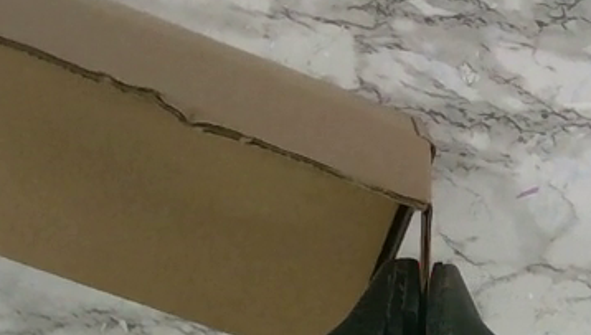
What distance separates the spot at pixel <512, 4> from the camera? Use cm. 33.6
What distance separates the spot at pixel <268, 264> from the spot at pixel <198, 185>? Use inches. 1.0
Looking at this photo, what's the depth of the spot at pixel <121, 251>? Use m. 0.194
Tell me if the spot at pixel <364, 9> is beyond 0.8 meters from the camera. no
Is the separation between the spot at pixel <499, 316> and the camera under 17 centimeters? no
